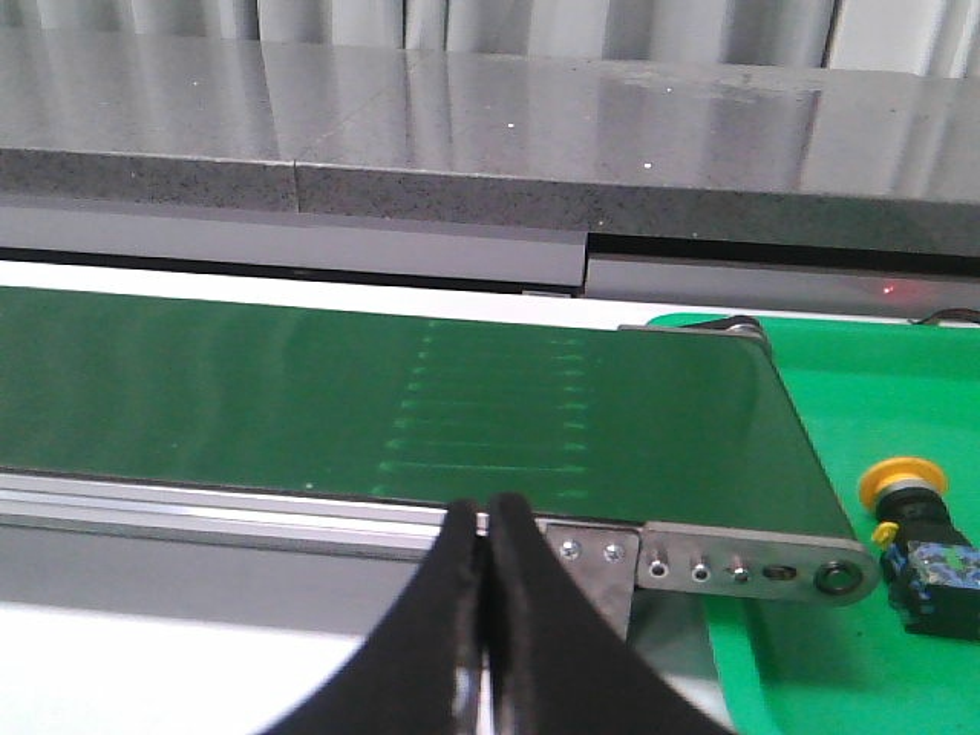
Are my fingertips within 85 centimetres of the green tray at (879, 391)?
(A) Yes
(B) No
(A)
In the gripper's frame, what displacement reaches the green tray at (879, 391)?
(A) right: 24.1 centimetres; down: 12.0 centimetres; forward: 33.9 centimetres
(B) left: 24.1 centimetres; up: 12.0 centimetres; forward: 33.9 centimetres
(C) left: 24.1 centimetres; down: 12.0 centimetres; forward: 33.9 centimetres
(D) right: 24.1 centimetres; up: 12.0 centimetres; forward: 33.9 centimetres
(A)
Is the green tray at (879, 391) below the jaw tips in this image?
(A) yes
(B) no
(B)
